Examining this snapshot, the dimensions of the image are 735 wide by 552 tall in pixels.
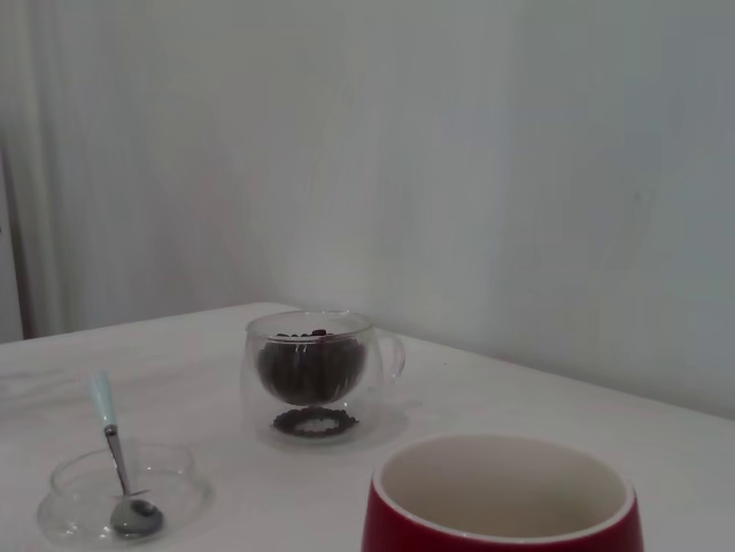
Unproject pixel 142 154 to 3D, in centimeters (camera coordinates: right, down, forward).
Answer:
(-36.8, -19.5, 110.9)

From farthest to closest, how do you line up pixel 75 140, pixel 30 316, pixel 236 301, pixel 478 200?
pixel 30 316 > pixel 75 140 > pixel 236 301 > pixel 478 200

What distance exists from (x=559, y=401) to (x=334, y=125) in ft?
1.27

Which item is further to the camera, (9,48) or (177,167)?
(9,48)

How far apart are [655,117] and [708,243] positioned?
0.333ft

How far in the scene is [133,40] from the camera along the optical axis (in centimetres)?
106.1

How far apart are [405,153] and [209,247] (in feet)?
1.38

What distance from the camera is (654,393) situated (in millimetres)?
571

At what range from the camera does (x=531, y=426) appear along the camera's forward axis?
521 mm

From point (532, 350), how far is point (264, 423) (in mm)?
265

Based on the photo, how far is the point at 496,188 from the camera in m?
0.64

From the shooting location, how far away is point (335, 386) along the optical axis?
494mm

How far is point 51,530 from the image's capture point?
0.39 m

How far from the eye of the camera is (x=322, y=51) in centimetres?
75.7

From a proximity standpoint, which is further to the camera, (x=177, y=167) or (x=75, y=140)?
(x=75, y=140)

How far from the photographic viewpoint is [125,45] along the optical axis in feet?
3.56

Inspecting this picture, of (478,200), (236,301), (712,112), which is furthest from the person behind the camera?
(236,301)

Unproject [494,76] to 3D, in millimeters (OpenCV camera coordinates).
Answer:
(104, -175, 608)

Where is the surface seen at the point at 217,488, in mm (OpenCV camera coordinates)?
(-98, 131, 436)

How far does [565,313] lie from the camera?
2.014 ft

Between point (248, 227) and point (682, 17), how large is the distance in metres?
0.59

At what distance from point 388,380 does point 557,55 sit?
0.31m

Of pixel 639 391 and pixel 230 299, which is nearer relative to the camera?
pixel 639 391
